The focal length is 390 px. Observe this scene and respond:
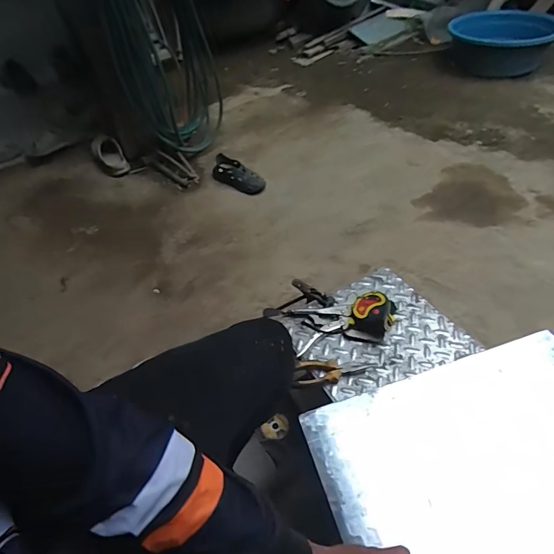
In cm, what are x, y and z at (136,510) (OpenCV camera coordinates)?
(-12.0, 20.0, 33.8)

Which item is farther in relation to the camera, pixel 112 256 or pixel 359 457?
pixel 112 256

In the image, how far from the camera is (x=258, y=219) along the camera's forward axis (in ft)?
4.991

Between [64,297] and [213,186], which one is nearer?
[64,297]

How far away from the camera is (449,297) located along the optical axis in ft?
3.991

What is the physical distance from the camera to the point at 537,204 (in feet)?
4.878

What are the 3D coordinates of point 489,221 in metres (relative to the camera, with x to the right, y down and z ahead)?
(0.775, -0.202, 1.440)

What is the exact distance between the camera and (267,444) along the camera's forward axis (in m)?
0.916

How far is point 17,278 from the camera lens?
4.530 ft

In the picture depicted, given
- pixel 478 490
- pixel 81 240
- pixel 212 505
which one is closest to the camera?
pixel 212 505

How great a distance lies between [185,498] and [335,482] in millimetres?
327

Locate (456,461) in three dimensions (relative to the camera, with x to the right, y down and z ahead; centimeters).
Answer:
(27.7, 28.5, 60.8)

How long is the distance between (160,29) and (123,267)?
1.617 m

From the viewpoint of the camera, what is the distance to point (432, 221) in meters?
1.489

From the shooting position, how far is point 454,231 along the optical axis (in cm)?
144.1

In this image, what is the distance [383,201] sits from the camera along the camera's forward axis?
157.4 centimetres

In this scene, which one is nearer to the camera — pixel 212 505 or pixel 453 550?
pixel 212 505

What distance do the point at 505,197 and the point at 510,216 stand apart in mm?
109

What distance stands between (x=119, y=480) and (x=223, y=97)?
2.363 meters

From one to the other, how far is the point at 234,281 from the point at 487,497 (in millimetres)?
947

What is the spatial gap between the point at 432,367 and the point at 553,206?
1156 mm

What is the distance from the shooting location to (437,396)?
685 millimetres

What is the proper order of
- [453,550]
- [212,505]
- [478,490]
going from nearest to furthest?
[212,505] → [453,550] → [478,490]
